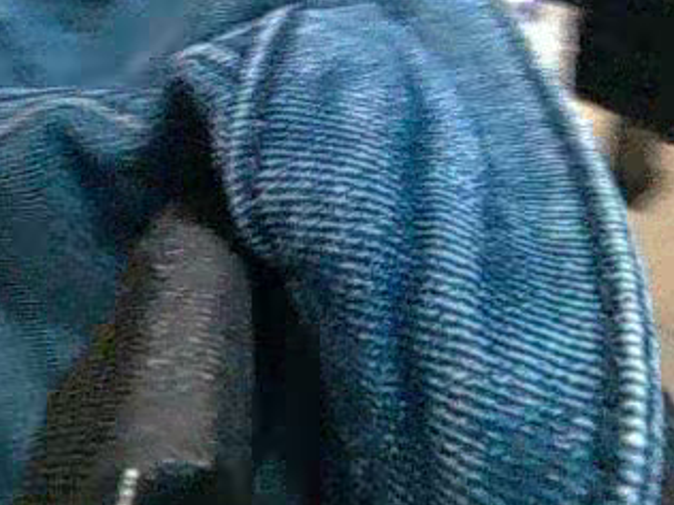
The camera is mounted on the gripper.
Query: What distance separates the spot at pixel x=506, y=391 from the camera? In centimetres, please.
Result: 6.5 cm.
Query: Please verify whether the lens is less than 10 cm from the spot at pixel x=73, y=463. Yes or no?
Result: Yes.
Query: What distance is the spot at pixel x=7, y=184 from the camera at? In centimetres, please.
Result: 9.5 cm.
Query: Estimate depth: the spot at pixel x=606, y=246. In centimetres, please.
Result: 7.1 cm.
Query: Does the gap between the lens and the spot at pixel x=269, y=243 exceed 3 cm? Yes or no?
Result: Yes.
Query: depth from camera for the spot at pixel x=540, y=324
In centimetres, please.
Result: 6.7 cm.
